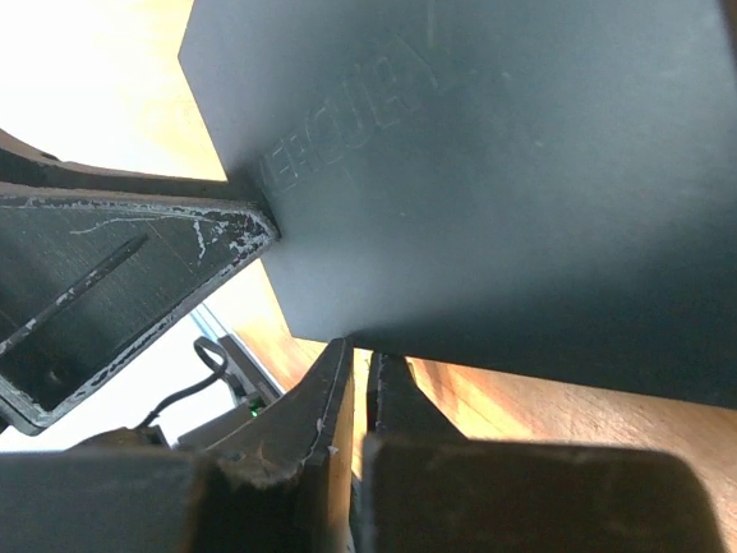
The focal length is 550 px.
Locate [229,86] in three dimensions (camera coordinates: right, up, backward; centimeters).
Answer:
(-3.7, 5.0, -14.5)

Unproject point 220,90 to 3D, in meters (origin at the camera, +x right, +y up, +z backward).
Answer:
(-0.041, 0.051, -0.151)

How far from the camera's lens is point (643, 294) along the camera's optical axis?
6.0 centimetres

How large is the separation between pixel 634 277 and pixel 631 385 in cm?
1.5

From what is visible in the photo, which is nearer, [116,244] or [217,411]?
[116,244]

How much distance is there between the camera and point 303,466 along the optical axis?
6.5 cm

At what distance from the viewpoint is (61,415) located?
5.93 inches

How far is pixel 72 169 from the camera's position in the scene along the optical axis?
179 millimetres

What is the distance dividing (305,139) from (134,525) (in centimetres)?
9.8

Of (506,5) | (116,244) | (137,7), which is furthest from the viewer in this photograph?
(137,7)

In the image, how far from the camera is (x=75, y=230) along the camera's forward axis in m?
0.148

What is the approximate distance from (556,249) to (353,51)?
0.157 feet

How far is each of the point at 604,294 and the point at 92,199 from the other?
5.14 inches

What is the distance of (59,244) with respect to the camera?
0.149 meters

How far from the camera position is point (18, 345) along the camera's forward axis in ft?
0.484

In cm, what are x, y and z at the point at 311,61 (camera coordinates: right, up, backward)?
(-1.1, 4.0, -10.3)

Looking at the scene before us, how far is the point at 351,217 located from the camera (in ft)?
0.375

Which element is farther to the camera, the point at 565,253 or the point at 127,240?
the point at 127,240

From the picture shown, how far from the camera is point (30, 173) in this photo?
175 mm

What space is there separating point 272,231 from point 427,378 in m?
0.066

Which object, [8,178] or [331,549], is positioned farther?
[8,178]

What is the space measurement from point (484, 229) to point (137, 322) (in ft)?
0.380

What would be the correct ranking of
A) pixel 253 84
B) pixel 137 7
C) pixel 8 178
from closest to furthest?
pixel 253 84, pixel 8 178, pixel 137 7
